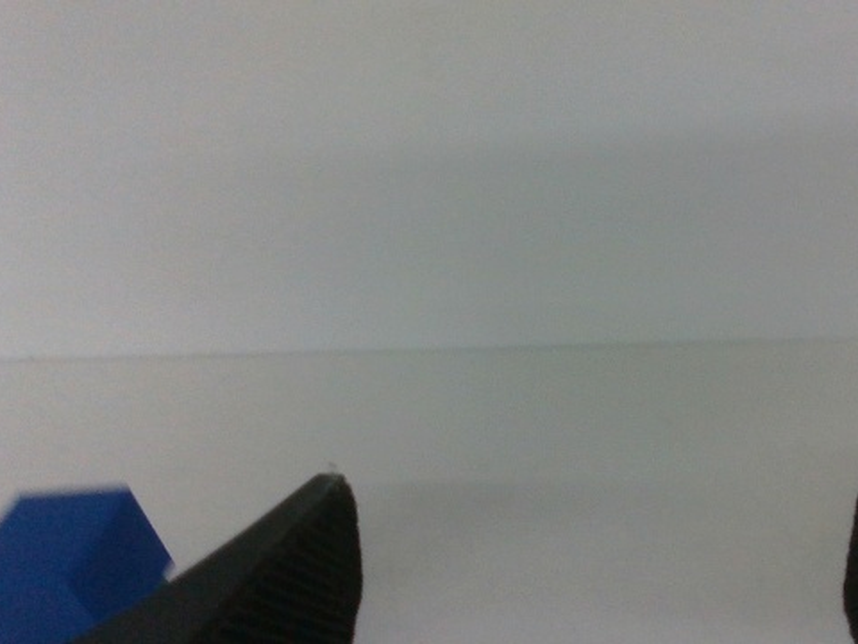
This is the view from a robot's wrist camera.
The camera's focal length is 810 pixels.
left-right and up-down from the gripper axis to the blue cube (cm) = left by 19.9 / down by 12.7
